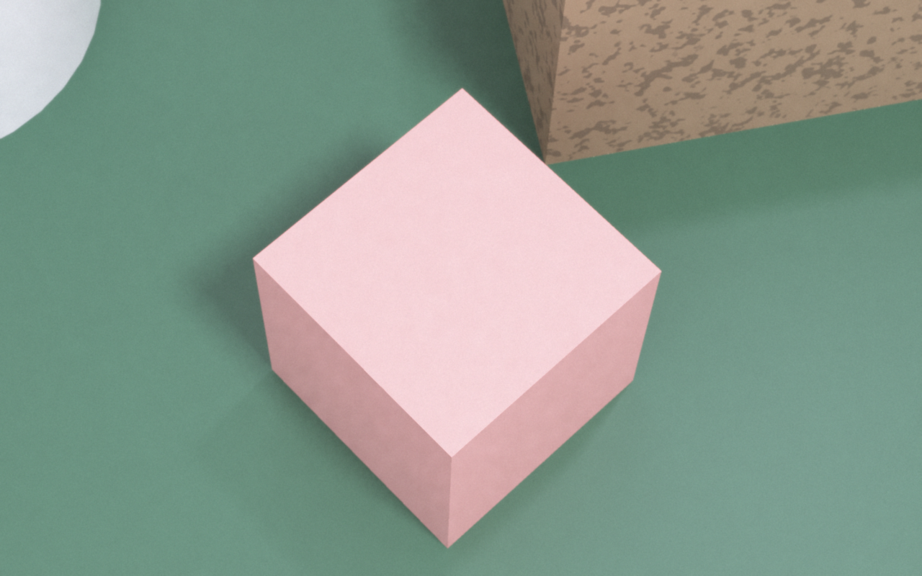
distance from camera to the spot at (714, 55) = 38 cm
the cube at pixel (454, 314) depth from viewpoint = 34 cm
the spot at (11, 305) camera depth = 39 cm
estimated 3D distance, the cube at pixel (454, 314) to the spot at (11, 305) = 10 cm
the spot at (785, 410) observed depth = 39 cm
distance camera to the spot at (598, 375) = 36 cm
farther from viewpoint the spot at (342, 217) vs the spot at (533, 55) = The spot at (533, 55)
